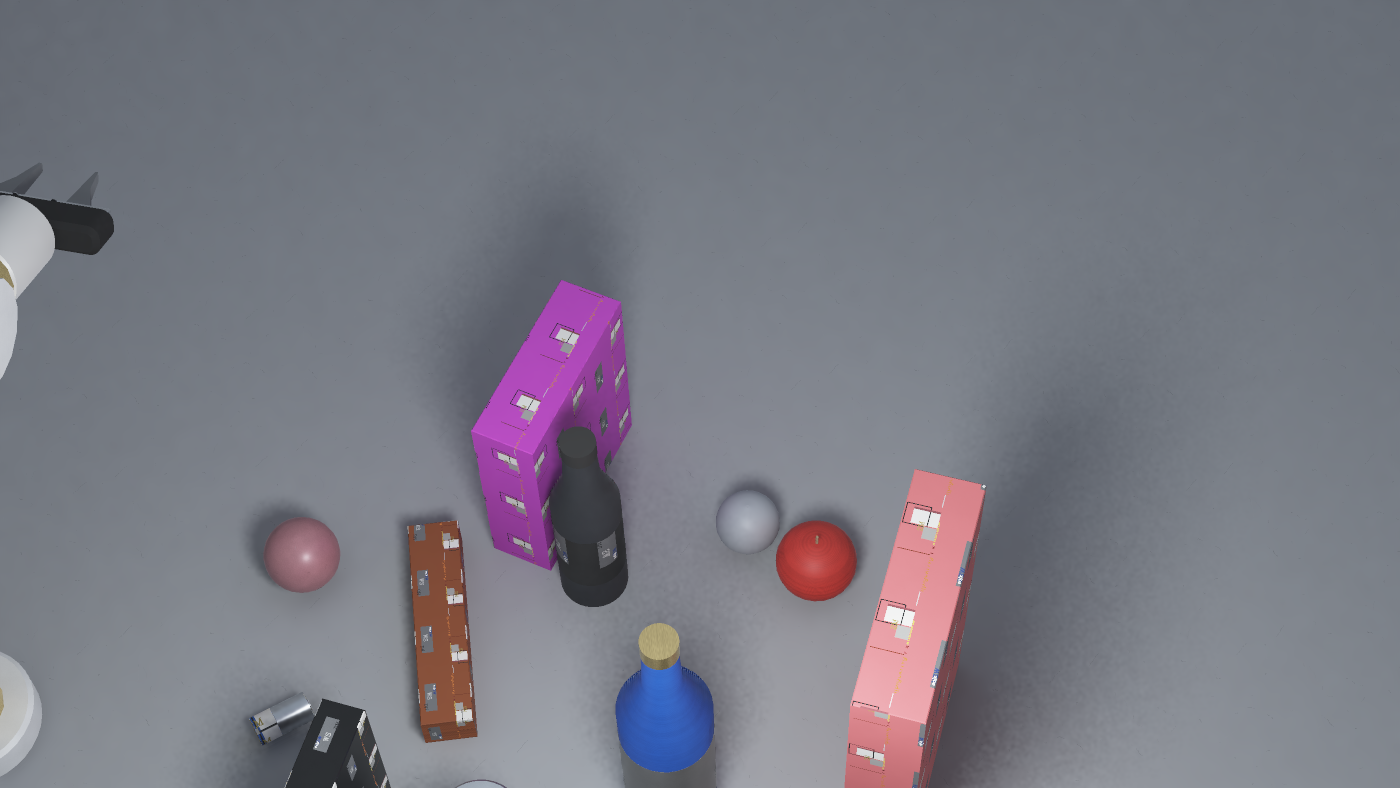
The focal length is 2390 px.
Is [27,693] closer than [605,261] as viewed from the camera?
Yes

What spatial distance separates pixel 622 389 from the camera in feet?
7.000

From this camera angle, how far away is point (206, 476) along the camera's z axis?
2.186 m

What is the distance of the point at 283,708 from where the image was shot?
2031 mm

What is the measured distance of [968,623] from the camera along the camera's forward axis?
208.9 cm

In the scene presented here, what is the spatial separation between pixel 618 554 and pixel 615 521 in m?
0.056

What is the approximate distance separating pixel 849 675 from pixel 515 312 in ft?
1.609

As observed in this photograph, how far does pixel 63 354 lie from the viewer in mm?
2261

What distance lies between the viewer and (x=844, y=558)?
81.19 inches

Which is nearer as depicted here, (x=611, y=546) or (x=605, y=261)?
(x=611, y=546)

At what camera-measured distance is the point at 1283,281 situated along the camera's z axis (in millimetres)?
2275

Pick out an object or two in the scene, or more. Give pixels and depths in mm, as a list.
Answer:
- ball (747, 522): 2087 mm

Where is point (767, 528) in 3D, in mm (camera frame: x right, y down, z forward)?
(59, 118, 2093)

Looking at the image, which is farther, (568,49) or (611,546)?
(568,49)

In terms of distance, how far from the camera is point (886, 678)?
172.3 cm

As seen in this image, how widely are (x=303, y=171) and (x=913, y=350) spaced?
634 millimetres

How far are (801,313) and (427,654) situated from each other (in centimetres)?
49.9

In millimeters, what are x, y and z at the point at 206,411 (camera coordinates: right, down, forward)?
(-459, 16, 2224)
